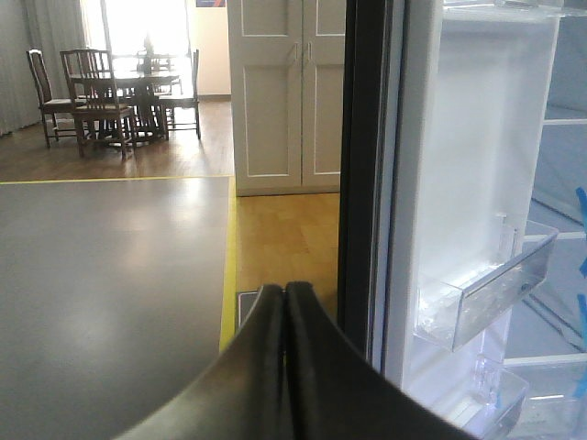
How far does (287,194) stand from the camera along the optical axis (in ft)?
10.525

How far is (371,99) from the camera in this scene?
0.472m

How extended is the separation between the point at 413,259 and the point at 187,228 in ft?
7.425

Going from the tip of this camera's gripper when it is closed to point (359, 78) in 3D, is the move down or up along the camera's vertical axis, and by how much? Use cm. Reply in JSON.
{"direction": "up", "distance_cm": 15.8}

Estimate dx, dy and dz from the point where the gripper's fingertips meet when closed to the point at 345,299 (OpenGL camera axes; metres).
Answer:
(0.078, -0.093, -0.441)

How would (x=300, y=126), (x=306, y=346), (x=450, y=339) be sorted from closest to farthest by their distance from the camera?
(x=306, y=346)
(x=450, y=339)
(x=300, y=126)

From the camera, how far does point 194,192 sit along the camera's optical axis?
3.283 m

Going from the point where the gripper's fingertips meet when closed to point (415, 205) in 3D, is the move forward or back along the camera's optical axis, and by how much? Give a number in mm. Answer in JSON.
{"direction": "forward", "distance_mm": 362}

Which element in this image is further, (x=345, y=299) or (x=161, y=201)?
(x=161, y=201)

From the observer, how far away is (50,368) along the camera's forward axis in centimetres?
152.4

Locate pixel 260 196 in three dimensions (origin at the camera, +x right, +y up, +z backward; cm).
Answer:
(-15.1, 2.5, -318.0)

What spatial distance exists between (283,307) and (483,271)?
0.672m

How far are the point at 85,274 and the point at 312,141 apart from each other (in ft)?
5.425

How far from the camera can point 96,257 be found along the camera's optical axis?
7.636 feet

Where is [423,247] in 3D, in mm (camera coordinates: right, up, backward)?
(174, -59, -561)

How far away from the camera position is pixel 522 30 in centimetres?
57.0

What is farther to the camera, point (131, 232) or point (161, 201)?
point (161, 201)

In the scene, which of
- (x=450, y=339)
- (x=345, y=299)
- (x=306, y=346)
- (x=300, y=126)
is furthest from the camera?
(x=300, y=126)

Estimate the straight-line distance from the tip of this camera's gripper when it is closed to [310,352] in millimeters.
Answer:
39

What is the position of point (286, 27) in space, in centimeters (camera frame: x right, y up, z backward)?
(2.6, 107.9, -283.1)

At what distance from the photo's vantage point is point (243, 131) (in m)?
3.038

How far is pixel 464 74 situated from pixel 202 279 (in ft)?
5.656

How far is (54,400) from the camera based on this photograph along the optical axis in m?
1.388

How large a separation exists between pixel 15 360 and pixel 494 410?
1516 millimetres

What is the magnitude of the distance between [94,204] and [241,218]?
42.28 inches

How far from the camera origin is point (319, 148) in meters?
3.117
